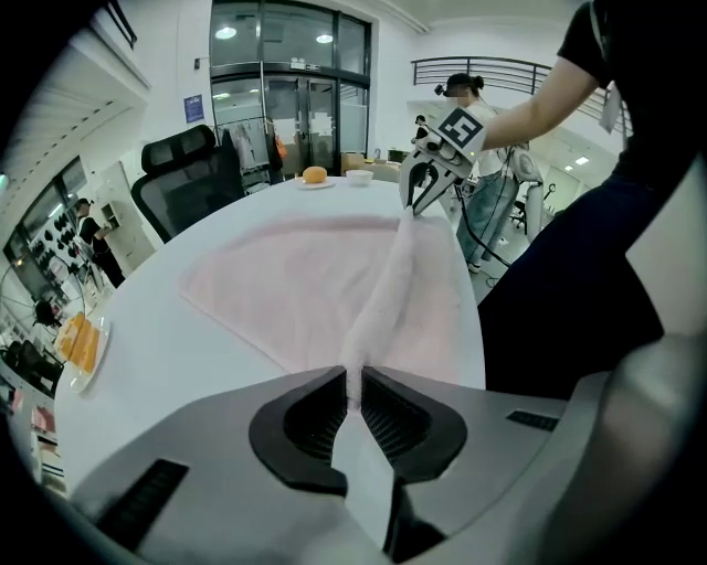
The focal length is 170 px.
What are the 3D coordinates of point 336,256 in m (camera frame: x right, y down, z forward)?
(-0.026, -0.039, 0.244)

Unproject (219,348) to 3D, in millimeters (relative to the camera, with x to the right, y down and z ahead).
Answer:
(-142, 69, 141)

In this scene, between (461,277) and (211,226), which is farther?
(211,226)

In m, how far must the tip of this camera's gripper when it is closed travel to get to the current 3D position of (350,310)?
0.07

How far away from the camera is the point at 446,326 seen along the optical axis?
16.8 cm

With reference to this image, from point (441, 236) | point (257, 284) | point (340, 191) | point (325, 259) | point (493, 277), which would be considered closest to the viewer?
point (257, 284)

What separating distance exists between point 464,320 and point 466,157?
0.24 m

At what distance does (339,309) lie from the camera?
0.18 metres

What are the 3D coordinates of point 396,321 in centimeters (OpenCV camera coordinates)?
(4.4, 4.1, 16.8)

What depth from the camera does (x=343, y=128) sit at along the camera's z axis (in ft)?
10.30

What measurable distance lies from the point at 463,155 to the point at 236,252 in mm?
410

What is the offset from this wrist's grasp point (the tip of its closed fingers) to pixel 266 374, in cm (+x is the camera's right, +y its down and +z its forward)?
(-8.6, 3.0, 1.9)

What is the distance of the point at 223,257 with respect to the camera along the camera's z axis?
0.25 m

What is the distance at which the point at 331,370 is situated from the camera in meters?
0.10

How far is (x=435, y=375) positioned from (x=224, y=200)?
0.98 m

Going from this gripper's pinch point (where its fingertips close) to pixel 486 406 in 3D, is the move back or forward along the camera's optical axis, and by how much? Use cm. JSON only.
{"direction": "back", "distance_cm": 6.4}

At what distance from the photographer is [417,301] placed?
0.19 metres

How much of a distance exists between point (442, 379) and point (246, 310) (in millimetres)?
218

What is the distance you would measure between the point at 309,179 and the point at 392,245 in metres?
0.50

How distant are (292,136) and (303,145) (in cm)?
31.2

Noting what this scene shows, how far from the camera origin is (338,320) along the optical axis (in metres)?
0.17

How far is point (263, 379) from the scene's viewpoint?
0.13 m

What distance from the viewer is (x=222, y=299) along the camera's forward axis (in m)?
0.18

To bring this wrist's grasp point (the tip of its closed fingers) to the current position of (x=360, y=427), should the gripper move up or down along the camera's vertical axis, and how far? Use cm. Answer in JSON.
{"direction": "down", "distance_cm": 5.9}

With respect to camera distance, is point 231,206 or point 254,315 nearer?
point 254,315

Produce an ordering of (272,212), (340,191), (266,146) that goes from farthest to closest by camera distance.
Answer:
(266,146) → (340,191) → (272,212)

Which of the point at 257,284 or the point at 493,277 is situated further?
the point at 493,277
